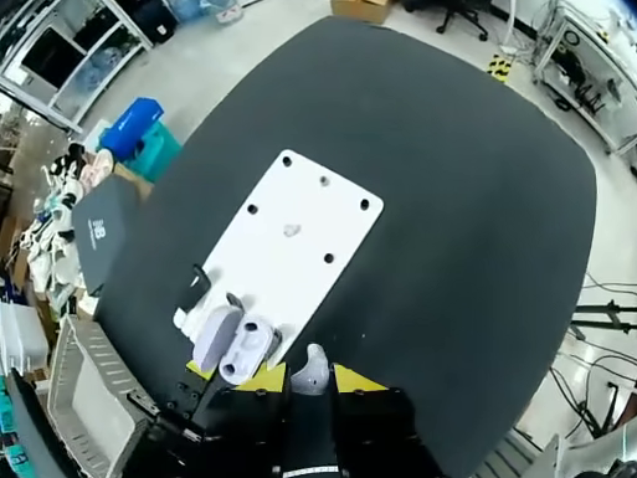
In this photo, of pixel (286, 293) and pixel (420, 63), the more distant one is pixel (420, 63).
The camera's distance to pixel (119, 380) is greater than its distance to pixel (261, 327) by 5.2 inches.
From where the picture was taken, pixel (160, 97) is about 61.3 inches away.
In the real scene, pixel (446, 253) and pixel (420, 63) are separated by 13.9 inches, point to point.
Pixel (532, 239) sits 11.5 inches from the camera.
